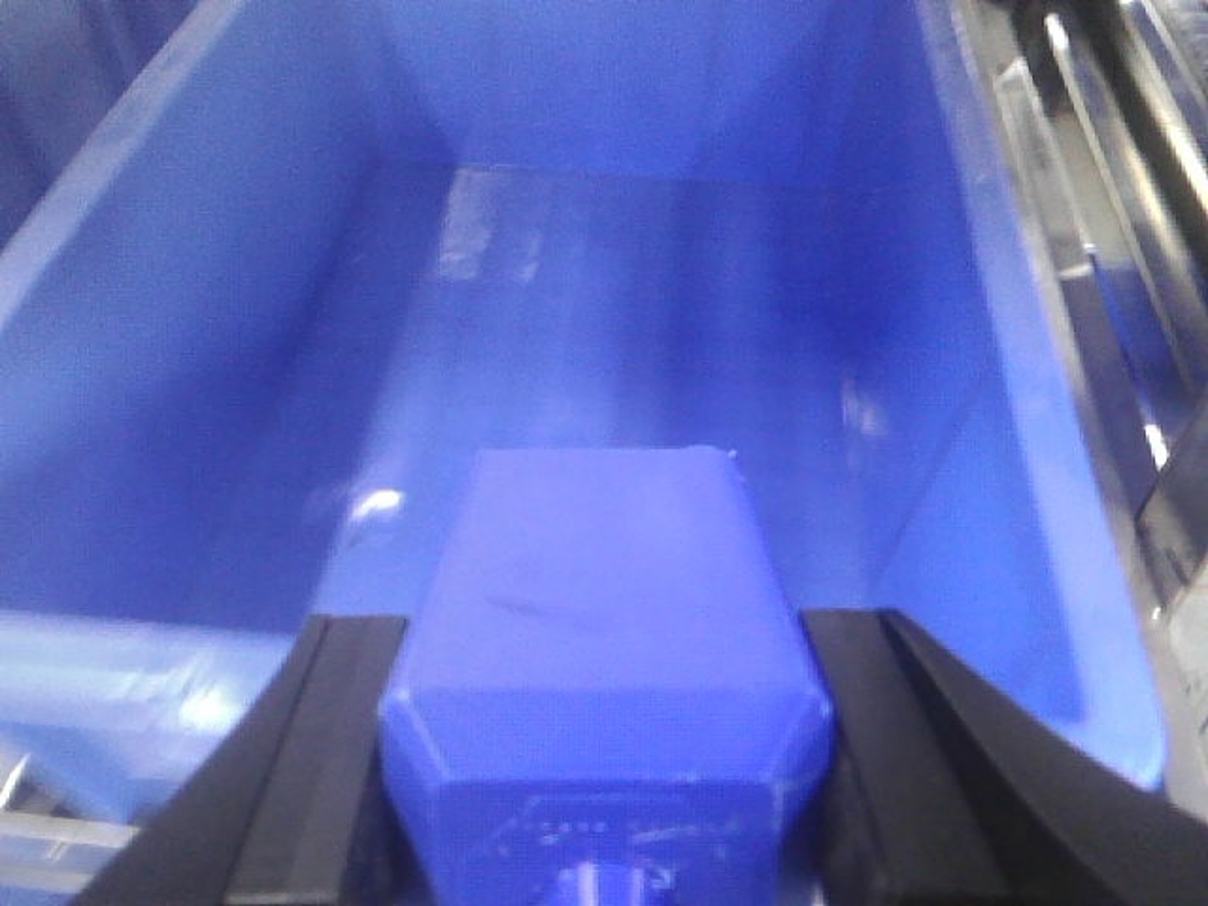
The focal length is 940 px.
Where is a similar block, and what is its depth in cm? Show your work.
Position in the image: (604, 644)
Edges: (393, 676), (820, 676)
Size in the image = 820 − 393 = 427 px
Real size ≈ 4.0 cm
Distance = focal length × real size ÷ size in the image = 940 × 4.0 ÷ 427 = 8.8 cm
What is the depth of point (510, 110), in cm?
60.2
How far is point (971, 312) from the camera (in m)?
0.335
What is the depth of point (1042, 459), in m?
0.274
